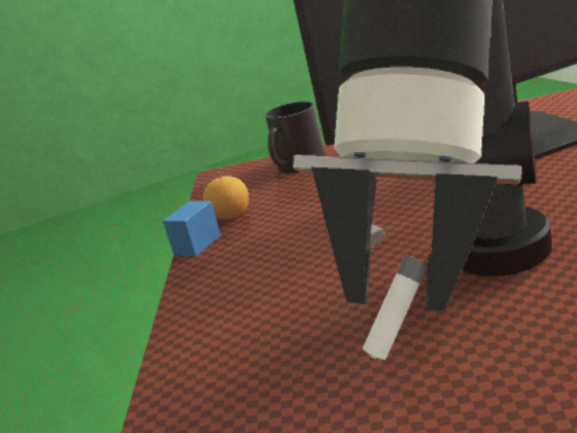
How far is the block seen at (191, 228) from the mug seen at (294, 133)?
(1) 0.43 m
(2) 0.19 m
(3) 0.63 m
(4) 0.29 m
4
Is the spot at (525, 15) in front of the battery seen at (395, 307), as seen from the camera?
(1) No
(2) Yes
1
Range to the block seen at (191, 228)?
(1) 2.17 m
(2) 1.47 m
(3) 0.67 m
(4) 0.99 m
4
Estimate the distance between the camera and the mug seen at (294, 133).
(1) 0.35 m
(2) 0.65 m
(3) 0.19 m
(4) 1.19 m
4
